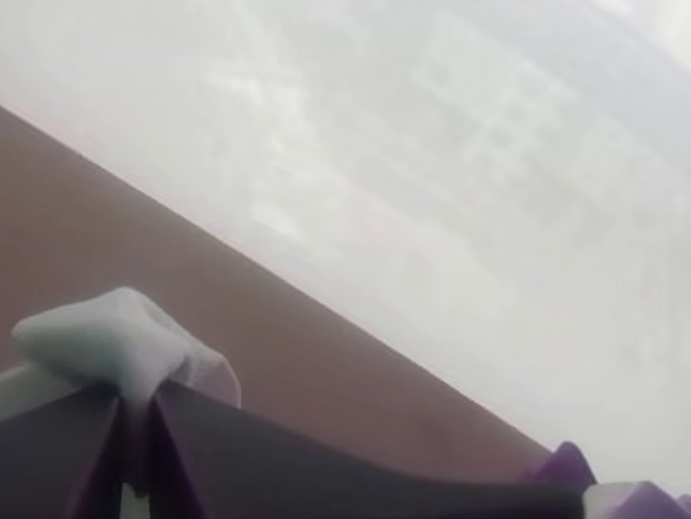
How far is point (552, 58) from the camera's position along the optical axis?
0.480m

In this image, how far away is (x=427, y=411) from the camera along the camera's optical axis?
0.393 metres

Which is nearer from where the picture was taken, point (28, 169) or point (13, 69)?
point (28, 169)

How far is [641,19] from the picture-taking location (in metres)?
0.439

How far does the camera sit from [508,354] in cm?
61.6

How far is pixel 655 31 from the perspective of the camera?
0.439m

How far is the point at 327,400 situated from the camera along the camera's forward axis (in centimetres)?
36.8

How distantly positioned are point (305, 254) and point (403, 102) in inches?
7.62

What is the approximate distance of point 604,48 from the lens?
0.461m

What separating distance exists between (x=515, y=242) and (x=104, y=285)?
1.207ft

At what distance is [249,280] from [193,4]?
11.68 inches

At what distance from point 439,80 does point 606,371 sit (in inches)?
12.70

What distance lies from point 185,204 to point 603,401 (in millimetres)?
497

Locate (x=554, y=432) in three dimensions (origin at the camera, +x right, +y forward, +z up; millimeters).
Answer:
(239, 642, -184)

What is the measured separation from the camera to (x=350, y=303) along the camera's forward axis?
652 millimetres

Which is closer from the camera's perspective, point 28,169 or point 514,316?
point 28,169

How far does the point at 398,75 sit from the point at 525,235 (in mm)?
180

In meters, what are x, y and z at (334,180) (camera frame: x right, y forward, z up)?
(-0.009, 0.588, 0.074)

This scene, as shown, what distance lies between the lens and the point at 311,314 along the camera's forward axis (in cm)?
40.1

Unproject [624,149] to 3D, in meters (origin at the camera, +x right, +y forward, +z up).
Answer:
(0.246, 0.492, 0.086)
